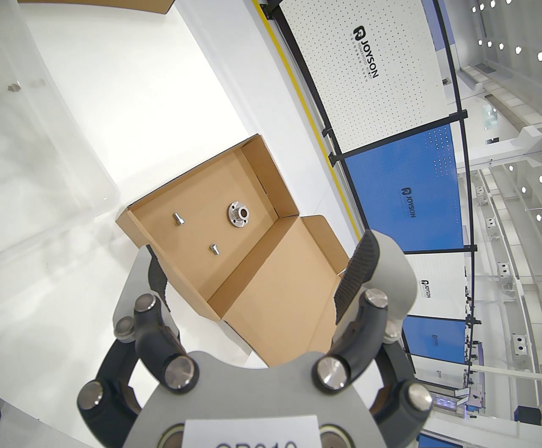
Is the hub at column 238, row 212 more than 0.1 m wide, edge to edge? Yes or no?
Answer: no
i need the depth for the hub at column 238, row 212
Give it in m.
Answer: Its depth is about 0.420 m.
